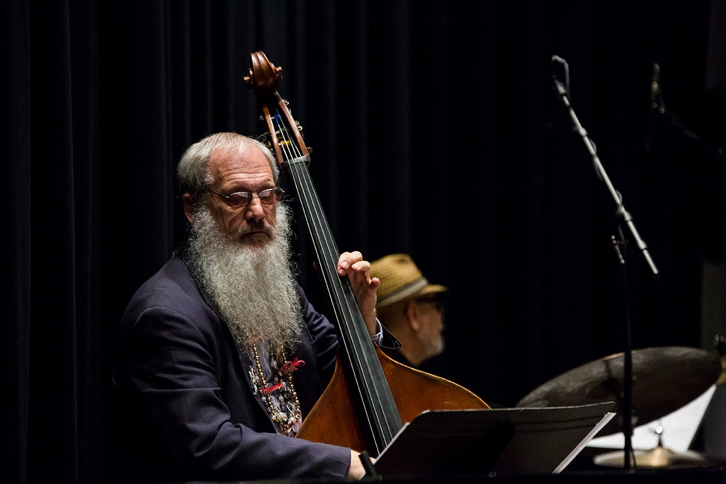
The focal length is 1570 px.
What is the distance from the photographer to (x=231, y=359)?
378 cm

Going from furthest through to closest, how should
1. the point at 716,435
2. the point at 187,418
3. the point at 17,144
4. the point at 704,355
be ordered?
the point at 716,435, the point at 704,355, the point at 17,144, the point at 187,418

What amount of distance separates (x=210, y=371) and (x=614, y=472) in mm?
1889

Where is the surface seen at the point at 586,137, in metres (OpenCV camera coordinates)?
(0.72, -0.34, 5.04)

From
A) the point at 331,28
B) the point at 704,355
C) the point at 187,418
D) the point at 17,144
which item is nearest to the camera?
the point at 187,418

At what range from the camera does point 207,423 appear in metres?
3.28

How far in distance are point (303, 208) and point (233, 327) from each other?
1.12 ft

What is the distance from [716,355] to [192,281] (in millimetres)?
2119

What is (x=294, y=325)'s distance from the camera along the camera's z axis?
166 inches

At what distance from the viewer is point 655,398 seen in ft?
17.6

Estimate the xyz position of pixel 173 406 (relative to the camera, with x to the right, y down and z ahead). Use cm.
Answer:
(-40, 34, 329)

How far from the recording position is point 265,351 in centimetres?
409

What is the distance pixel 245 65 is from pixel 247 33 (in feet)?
0.39

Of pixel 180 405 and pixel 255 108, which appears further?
pixel 255 108

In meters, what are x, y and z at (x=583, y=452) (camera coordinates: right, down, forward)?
(1.04, 1.00, 7.42)

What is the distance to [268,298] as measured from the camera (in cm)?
418

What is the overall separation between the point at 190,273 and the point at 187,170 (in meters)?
0.35

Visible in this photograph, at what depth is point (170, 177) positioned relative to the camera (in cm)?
523

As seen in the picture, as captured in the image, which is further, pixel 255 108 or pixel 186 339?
pixel 255 108

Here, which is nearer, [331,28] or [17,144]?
[17,144]

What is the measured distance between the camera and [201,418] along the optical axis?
3.28 m

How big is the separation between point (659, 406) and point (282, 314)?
1848mm

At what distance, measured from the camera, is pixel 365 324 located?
3896 mm
